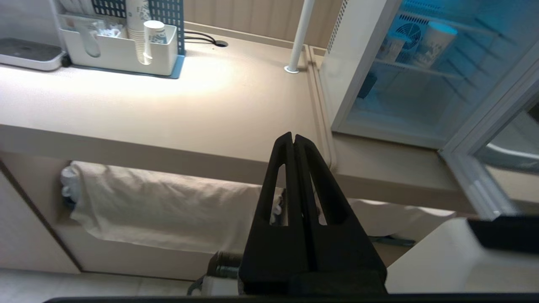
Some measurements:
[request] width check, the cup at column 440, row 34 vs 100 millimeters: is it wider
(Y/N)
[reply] N
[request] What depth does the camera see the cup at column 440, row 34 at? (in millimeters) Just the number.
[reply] 669
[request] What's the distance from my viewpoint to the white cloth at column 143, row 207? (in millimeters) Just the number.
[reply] 970
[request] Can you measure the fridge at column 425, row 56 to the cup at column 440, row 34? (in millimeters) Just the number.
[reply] 59
